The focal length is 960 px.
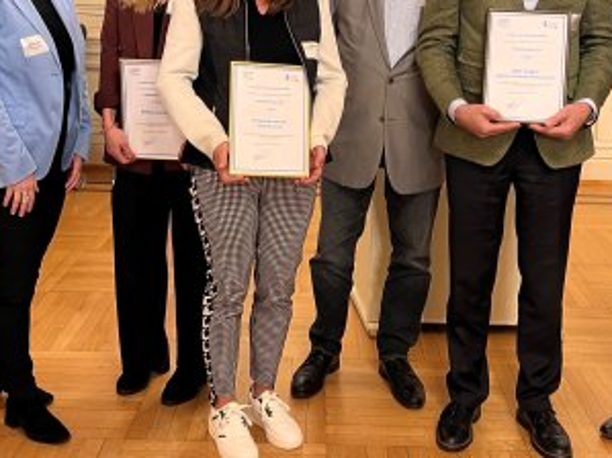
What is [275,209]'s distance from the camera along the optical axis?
2478 mm

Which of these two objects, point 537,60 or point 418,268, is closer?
point 537,60

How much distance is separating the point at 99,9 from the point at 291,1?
158 inches

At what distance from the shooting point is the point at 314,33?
2.42 meters

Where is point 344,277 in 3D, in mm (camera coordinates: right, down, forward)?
(119, 146, 2959)

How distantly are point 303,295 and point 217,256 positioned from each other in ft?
4.90

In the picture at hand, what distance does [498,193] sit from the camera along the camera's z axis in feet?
8.20

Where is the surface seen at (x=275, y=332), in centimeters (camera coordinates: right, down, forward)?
(-8, 28, 259)

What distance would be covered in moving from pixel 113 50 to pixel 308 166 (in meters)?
0.75

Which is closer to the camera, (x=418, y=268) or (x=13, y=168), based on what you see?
(x=13, y=168)

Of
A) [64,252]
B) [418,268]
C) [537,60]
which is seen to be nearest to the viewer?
[537,60]

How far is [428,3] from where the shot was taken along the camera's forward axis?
2.51m

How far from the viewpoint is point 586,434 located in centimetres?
274

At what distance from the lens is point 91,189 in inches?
229

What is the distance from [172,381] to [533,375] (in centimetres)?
104

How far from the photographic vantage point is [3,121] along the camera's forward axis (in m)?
2.33

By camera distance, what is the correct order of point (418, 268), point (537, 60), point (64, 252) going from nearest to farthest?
point (537, 60), point (418, 268), point (64, 252)

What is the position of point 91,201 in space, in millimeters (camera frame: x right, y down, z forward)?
(-1242, -162, 5521)

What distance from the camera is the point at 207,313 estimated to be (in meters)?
2.56

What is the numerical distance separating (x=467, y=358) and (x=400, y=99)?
74cm

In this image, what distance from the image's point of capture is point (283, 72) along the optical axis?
2.33 m

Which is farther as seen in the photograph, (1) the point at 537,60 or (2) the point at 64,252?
(2) the point at 64,252

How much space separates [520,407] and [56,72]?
5.09ft
